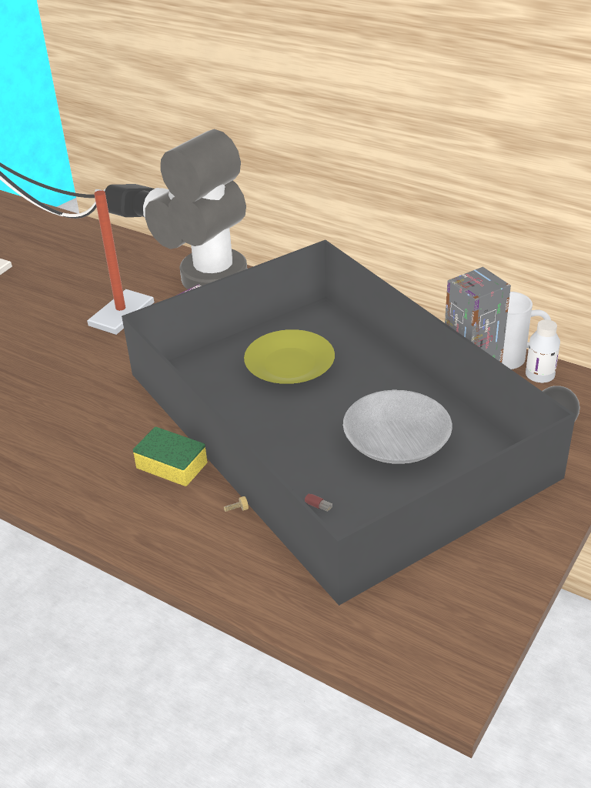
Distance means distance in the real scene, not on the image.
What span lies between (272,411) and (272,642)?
1.458 ft

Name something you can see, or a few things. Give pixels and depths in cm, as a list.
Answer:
- plug (318, 502): 137.4 cm
- plate (289, 356): 165.8 cm

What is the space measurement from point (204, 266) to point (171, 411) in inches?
15.22

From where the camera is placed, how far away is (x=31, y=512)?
1404mm

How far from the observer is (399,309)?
160.7 centimetres

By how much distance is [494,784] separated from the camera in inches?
78.34

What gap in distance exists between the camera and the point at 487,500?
132.4 cm

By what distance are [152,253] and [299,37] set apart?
512mm

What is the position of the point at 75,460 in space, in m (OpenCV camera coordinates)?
(-0.334, 0.101, 1.486)

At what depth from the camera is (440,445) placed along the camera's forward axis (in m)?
1.438

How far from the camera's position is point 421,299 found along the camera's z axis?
211.1 centimetres

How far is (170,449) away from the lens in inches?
56.65

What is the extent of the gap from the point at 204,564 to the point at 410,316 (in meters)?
0.545

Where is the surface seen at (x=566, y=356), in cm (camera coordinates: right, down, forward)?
(55.2, -7.6, 198.8)

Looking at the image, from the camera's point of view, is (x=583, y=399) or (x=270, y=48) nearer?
(x=583, y=399)

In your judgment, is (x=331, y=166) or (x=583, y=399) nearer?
(x=583, y=399)

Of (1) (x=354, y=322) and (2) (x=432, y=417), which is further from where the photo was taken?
(1) (x=354, y=322)

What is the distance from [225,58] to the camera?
2035 mm
